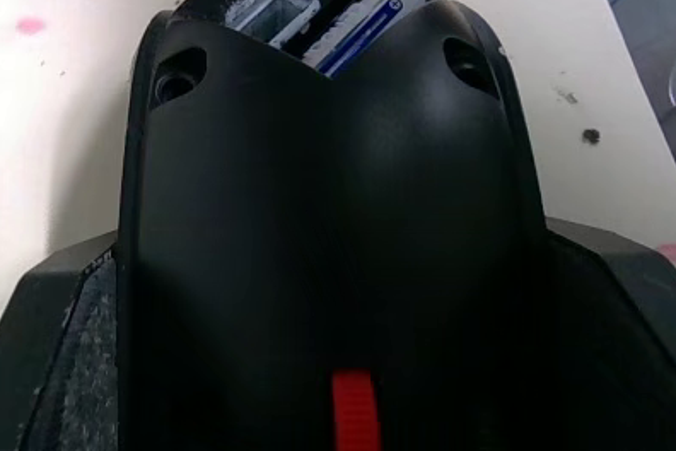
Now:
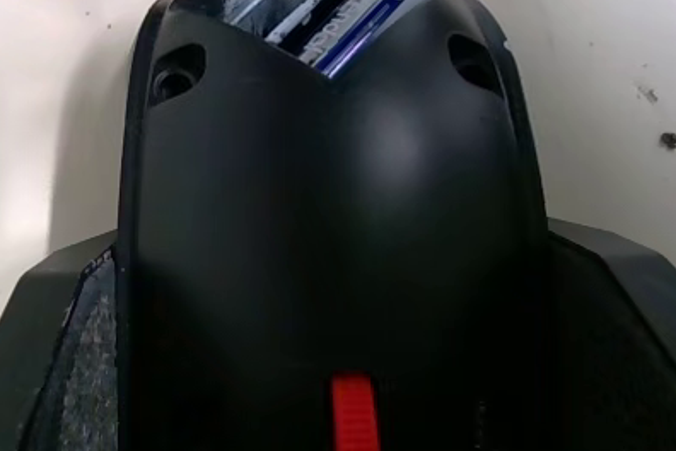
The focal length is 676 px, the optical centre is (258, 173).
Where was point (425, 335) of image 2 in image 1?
moved
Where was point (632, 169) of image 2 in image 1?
[559, 164]
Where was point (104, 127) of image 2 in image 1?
[58, 160]
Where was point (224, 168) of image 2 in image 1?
moved
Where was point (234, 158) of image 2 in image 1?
moved
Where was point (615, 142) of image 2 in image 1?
[541, 141]
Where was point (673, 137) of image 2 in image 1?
[594, 133]
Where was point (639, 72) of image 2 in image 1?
[559, 79]
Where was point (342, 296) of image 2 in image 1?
moved
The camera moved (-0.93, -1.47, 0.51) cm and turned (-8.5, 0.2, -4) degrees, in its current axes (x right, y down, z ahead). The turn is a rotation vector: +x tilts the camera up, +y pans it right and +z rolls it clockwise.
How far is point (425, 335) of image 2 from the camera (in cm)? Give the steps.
Match in image 1: it moved, so can't triangulate
Depth ~ 7.6 cm
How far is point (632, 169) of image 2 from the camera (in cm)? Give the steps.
Match in image 1: (559, 164)
Lens distortion: small
Corrected for the turn = (559, 164) rotated by (8.5, -0.2, 4) degrees = (563, 84)
Disparity in y = 84 - 169 = -85 px
Pixels from centre = 84 - 173 = -89 px
Depth = (focal length * move down - pixels from centre * move ahead) / disparity = (676 * (-1.47) - (-89) * 0.51) / (-85) = (-993.72 - (-45.39)) / (-85) = -948.33 / (-85) = 11.2 cm
